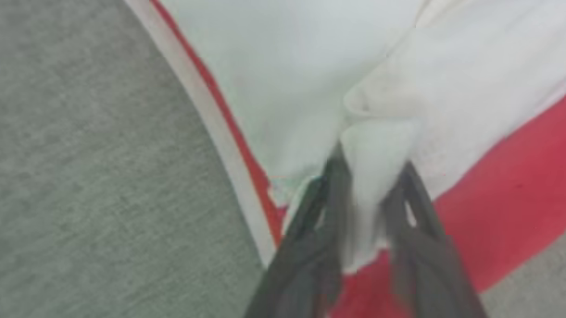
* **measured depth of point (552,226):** 131mm
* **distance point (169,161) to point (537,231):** 109mm
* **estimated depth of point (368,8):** 104mm
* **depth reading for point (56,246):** 122mm
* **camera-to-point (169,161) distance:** 120mm
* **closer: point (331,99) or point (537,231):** Point (331,99)
